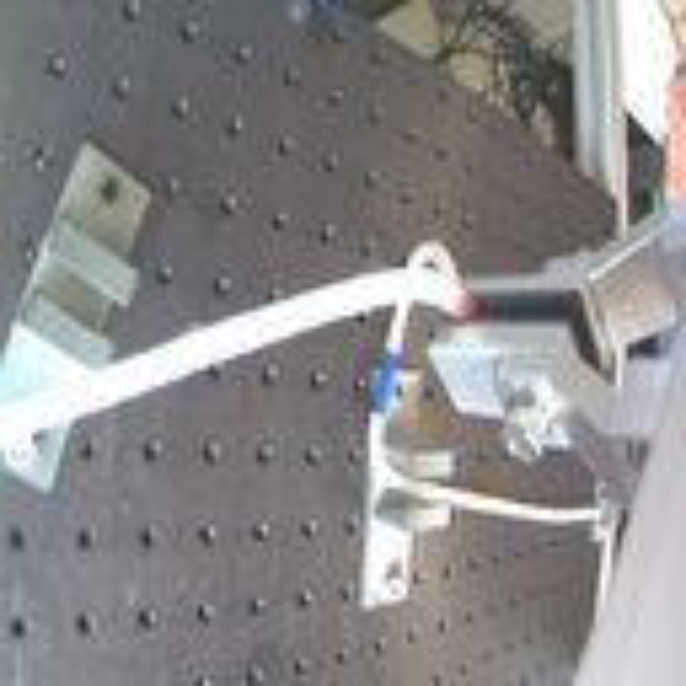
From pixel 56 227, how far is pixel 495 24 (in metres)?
1.384

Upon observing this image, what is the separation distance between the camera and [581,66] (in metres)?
0.479

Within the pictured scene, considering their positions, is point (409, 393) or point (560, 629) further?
point (560, 629)

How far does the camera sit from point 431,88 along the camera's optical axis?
0.990ft

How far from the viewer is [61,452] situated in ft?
0.611

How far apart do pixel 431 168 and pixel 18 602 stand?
25.1cm

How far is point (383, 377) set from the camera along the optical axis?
0.886 feet

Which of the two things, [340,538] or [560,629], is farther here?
[560,629]

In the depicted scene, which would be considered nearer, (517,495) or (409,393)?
(409,393)

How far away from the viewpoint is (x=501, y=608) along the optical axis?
35.6cm

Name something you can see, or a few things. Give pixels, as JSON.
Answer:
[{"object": "cable", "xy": [243, 340]}]

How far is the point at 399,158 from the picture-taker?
0.287 meters

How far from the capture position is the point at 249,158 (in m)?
0.232

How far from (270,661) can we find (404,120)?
0.212 metres

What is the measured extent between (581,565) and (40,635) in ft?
1.312

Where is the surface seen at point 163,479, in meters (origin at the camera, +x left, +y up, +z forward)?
(0.068, -0.038, 0.211)

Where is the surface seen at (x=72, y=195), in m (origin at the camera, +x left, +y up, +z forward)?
(0.094, 0.040, 0.184)

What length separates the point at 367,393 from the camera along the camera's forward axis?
27.6cm
